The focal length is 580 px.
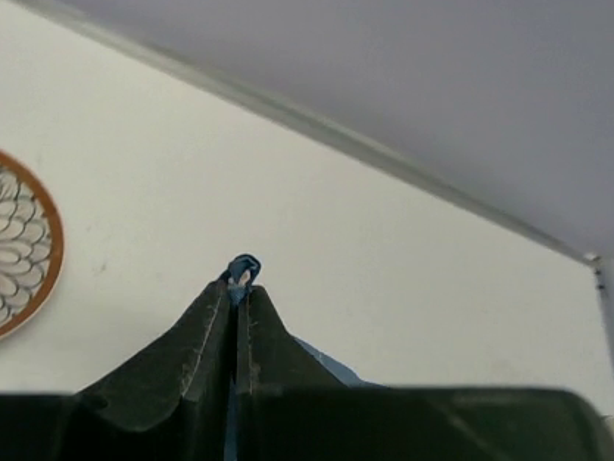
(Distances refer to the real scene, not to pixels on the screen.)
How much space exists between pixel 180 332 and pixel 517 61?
69.8 cm

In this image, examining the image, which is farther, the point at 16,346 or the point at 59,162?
the point at 59,162

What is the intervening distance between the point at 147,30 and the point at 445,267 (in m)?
0.513

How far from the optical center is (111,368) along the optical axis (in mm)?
528

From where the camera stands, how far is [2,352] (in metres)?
0.484

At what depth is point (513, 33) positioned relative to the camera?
67.0 cm

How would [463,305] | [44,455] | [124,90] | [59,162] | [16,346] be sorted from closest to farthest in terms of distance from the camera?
[44,455]
[16,346]
[59,162]
[124,90]
[463,305]

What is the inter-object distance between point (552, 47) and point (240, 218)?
1.354 ft

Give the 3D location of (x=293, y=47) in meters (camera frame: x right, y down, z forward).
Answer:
(-0.017, -0.228, 0.718)

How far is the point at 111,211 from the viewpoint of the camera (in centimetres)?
59.3

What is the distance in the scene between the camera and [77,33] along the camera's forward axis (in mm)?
662

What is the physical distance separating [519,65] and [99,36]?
1.675 feet

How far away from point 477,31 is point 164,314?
1.551 ft

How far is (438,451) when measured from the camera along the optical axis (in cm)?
3.3

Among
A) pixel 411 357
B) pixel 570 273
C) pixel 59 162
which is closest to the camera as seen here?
pixel 59 162

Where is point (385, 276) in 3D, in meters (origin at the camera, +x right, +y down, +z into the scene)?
(0.100, 0.059, 0.762)

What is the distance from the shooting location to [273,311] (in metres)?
0.120

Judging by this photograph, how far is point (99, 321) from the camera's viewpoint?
0.540 metres

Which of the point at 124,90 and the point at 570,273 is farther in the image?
the point at 570,273

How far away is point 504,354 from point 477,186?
266mm

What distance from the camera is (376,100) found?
2.579 feet

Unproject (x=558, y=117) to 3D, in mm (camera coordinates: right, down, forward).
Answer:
(330, -150, 783)

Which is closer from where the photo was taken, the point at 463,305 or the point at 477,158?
the point at 463,305
